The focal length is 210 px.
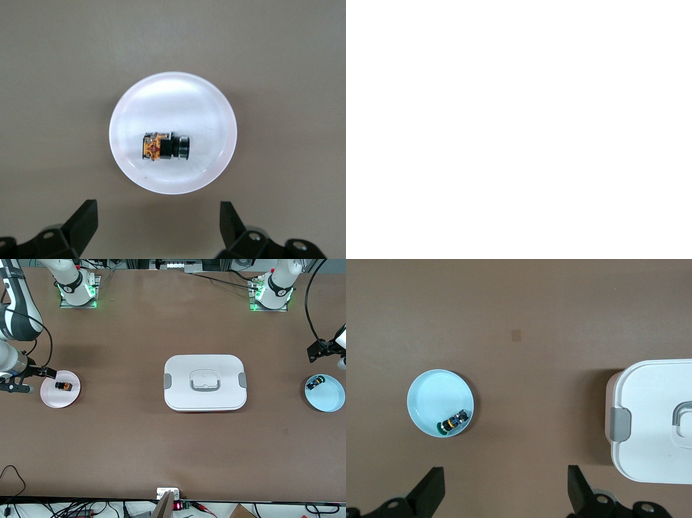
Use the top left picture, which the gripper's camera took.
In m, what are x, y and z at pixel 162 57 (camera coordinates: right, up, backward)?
(-0.016, 0.103, -0.296)

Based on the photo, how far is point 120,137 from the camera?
0.314 m

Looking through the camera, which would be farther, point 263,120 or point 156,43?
point 263,120

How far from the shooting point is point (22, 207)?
1.137 feet

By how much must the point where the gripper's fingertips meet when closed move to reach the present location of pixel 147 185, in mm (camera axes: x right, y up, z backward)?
(-31, -27, -164)

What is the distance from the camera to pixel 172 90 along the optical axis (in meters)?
0.303

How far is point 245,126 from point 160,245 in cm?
25.9

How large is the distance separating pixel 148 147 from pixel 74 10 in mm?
211

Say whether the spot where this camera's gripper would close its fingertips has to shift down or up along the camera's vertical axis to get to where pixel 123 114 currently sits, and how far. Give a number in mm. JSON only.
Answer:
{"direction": "up", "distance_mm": 83}

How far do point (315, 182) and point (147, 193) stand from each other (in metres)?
0.286

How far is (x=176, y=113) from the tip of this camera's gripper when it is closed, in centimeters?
17.3

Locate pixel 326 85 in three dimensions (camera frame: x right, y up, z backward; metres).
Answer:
(0.231, 0.068, -0.314)

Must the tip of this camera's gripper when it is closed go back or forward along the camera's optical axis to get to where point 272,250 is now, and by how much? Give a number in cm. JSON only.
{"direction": "back", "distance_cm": 6.4}

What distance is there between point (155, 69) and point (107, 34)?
0.258ft

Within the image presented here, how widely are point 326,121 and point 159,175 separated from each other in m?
0.279

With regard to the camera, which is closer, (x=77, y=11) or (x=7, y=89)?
(x=77, y=11)

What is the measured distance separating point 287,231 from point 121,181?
311 mm

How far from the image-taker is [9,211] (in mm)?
348

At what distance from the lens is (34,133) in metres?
0.316

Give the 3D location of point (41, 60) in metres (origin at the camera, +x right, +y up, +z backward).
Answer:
(-0.186, 0.098, -0.291)

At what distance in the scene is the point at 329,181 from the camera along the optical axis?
35.5 cm

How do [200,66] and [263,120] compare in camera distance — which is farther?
[263,120]

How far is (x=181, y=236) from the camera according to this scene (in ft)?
1.219

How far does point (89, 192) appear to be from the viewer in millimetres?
344

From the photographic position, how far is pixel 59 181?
0.337 meters
